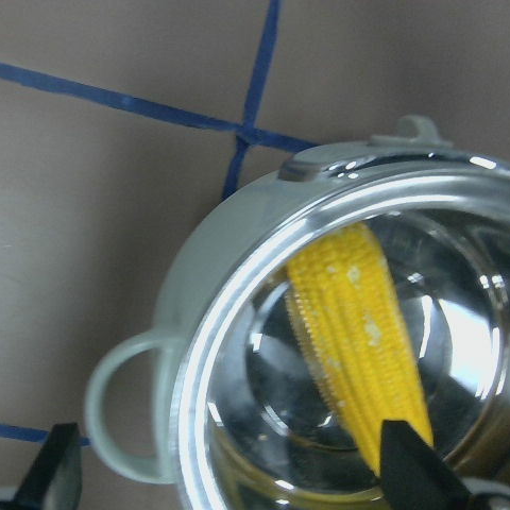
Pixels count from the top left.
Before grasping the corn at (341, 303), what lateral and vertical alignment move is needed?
right: 2.9in / up: 0.7in

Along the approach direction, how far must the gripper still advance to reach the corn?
4.7in

